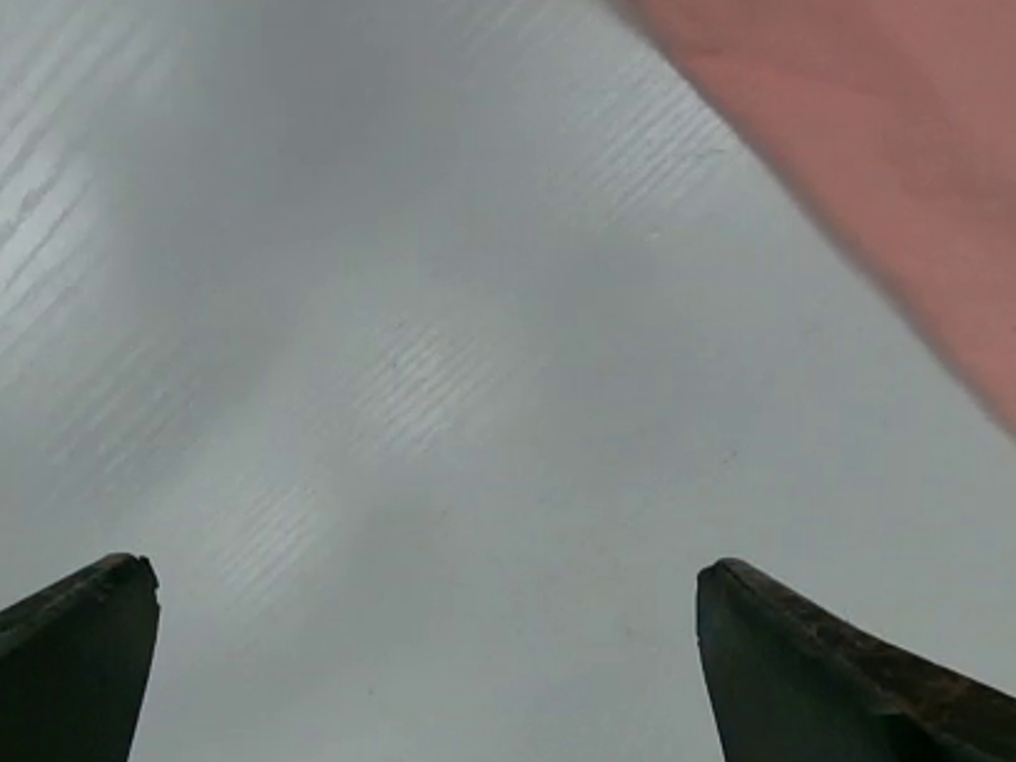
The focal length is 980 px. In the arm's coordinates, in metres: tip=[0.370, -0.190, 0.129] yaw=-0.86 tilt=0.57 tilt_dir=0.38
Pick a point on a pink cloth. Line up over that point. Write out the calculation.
Pink cloth: at (987, 48)
Spot straight below the gripper: (355, 374)
Error right in the image: about 0.166 m
Error up in the image: about 0.079 m
Image right, in the arm's axes = (cos(yaw), sin(yaw)) = (cos(-0.86), sin(-0.86)) = (0.652, -0.758)
Image up, in the arm's axes = (-sin(yaw), cos(yaw)) = (0.758, 0.652)
Move = error right * image right + error up * image up = 0.166 * (0.652, -0.758) + 0.079 * (0.758, 0.652) = (0.168, -0.074) m
Goal = tip + move = (0.370, -0.190) + (0.168, -0.074) = (0.538, -0.264) m
Distance to move = sqrt(0.168^2 + (-0.074)^2) = 0.184 m
Lined up before the move (within 0.02 m)? 0.184 >= 0.02, so no
